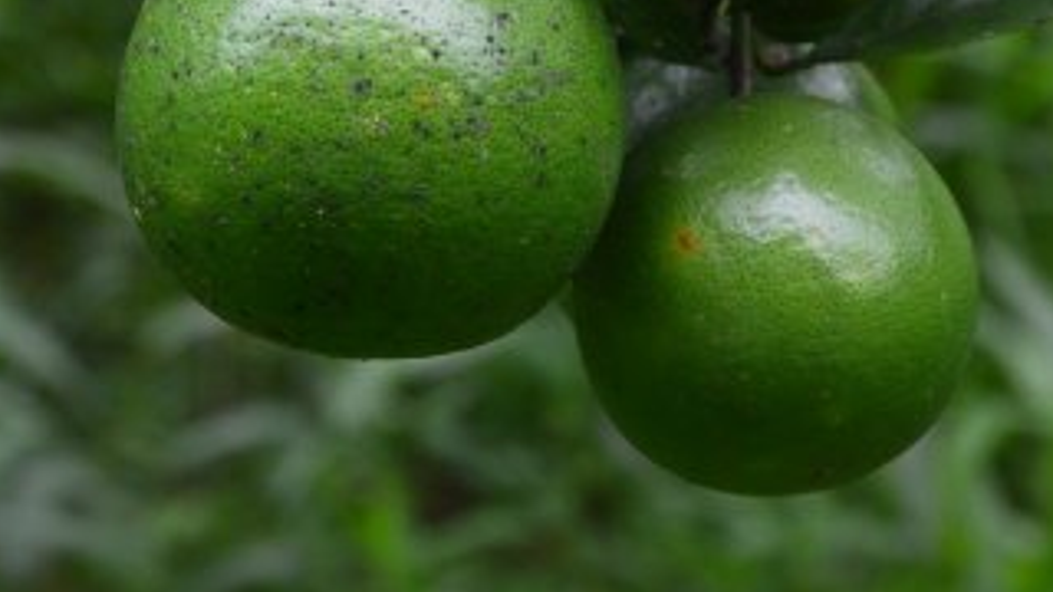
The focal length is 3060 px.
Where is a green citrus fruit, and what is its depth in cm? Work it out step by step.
Location: (370, 113)
Edges: (146, 1), (593, 231)
Size in the image = √((593 − 146)² + (231 − 1)²) = 503 px
Physical size ≈ 6.9 cm
Distance = focal length × physical size / size in the image = 3060 × 6.9 / 503 = 42.0 cm
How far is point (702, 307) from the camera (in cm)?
44.7
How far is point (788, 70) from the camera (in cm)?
49.1
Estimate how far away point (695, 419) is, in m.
0.450
